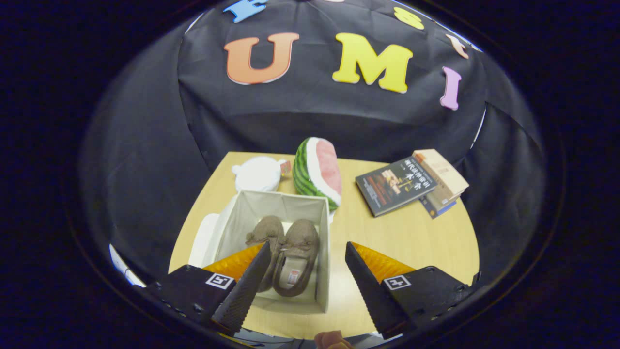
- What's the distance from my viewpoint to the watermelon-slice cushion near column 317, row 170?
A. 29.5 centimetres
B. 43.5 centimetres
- B.
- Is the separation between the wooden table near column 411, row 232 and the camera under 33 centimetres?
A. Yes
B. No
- B.
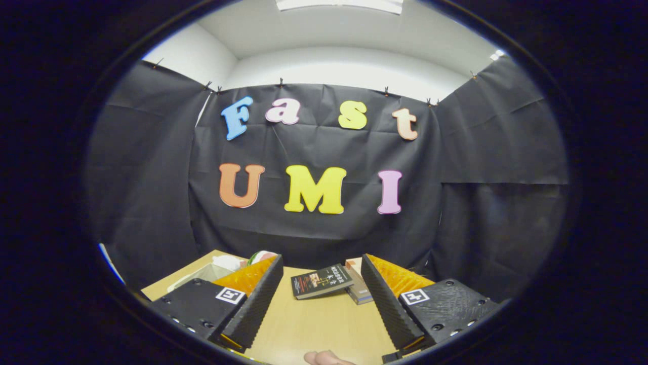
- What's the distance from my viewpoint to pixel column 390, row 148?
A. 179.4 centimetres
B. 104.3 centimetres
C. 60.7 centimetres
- B.
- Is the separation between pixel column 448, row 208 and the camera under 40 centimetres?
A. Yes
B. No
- B.
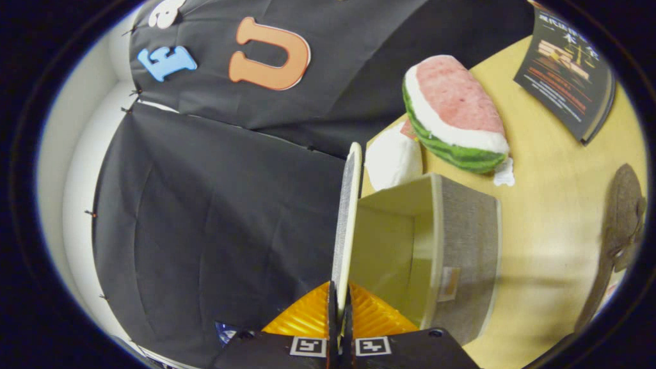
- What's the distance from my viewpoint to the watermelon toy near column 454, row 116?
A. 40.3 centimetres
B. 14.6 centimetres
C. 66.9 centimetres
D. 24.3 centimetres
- D.
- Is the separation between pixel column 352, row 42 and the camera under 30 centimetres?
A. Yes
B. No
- B.
